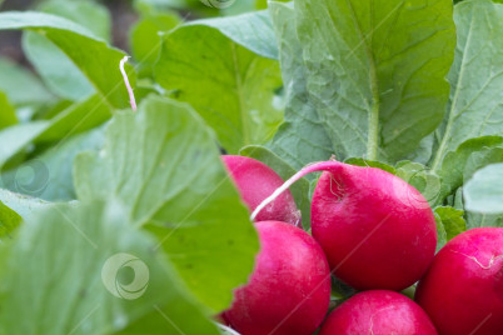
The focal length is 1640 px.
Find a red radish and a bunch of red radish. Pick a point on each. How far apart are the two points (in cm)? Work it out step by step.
Red radish: pixel (369, 225), depth ≈ 42.2 cm
Bunch of red radish: pixel (378, 314), depth ≈ 42.0 cm
Difference across the image ≈ 2.3 cm
Depth difference = 42.2 - 42.0 = 0.2 cm
Distance = √(difference across the image² + depth difference²) = √(2.3² + 0.2²) = 2.3 cm
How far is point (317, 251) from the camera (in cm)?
42.0
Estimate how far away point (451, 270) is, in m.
0.428
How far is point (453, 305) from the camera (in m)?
0.426
